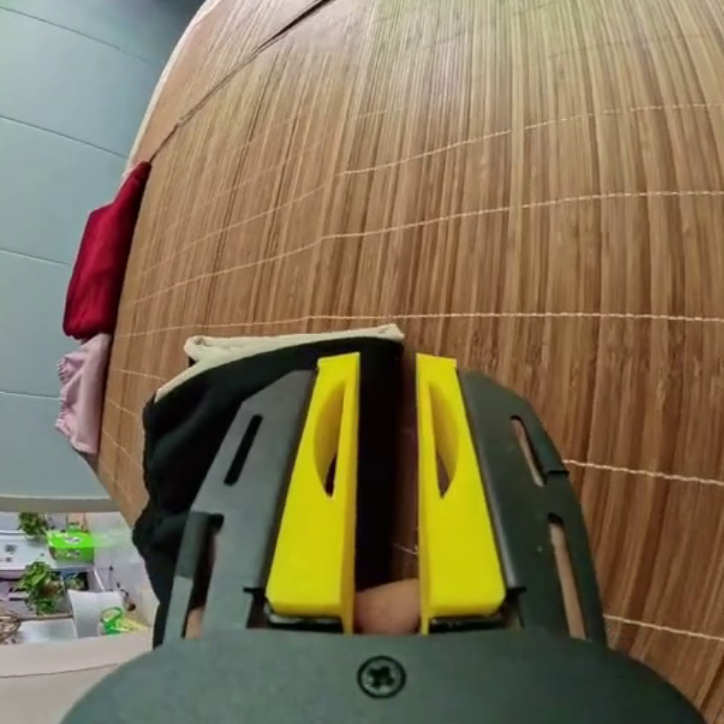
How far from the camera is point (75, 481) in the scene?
1.493 m

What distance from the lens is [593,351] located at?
15.9 cm

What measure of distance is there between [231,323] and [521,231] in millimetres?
294

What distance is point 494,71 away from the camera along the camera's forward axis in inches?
8.51

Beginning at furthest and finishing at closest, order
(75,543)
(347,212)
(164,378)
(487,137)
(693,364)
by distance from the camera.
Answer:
1. (75,543)
2. (164,378)
3. (347,212)
4. (487,137)
5. (693,364)

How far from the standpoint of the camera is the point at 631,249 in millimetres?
152

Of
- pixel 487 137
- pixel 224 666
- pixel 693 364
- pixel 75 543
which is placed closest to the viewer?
pixel 224 666

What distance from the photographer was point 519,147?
0.199 metres

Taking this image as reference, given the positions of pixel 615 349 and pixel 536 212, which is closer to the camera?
pixel 615 349

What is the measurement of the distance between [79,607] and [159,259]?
270.2 centimetres

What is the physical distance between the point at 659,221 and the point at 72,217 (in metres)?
1.991

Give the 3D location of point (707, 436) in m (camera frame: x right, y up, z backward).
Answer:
(0.140, -0.029, -0.120)

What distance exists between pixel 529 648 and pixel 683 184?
20.2 centimetres

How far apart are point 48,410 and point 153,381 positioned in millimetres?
1383

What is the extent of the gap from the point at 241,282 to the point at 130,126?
1.860 meters

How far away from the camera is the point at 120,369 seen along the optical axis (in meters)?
0.696

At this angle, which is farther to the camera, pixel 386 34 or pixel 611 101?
pixel 386 34

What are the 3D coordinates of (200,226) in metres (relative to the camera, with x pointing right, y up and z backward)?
(-0.220, 0.182, -0.495)

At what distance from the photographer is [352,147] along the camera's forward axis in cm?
29.8

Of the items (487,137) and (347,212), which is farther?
(347,212)

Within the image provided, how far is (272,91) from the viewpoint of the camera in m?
0.436

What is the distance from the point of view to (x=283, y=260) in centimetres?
34.1

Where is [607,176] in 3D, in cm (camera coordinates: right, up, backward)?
(12.2, 9.6, -16.3)
